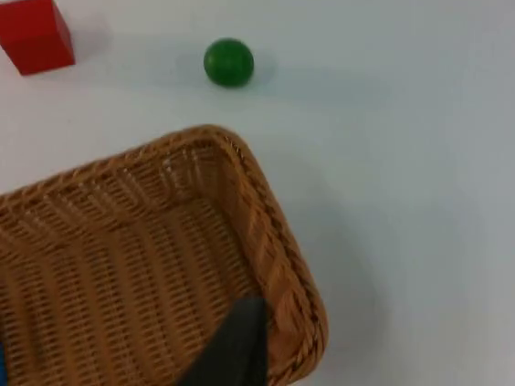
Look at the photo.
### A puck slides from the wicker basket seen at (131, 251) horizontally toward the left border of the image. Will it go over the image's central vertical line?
no

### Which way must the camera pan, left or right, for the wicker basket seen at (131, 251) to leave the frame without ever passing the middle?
right

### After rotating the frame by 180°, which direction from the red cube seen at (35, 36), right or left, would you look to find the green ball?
left

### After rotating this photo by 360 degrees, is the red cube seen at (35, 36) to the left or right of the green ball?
left

